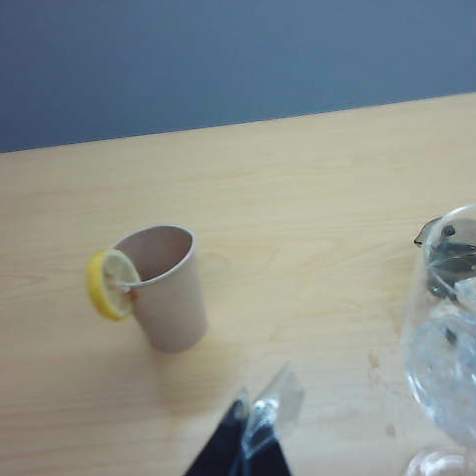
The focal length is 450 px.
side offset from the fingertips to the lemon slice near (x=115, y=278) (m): 0.122 left
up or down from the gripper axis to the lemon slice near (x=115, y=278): down
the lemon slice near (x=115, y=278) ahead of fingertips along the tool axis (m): 0.212
